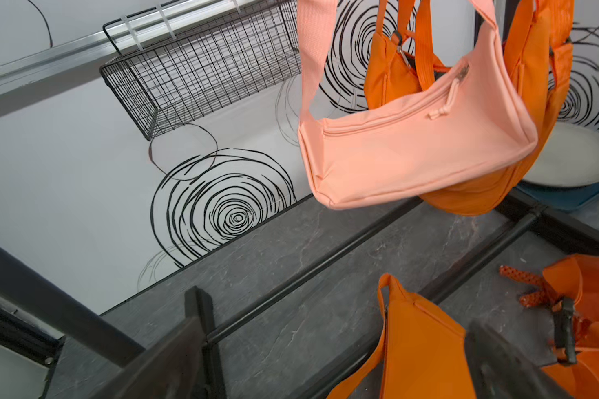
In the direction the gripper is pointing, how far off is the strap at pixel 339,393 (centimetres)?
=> 12.2
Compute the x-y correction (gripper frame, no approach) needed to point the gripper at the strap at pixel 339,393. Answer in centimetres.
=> 0.8 to the right, 28.8 down
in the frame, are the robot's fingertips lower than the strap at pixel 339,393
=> no
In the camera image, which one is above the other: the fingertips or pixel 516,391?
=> the fingertips
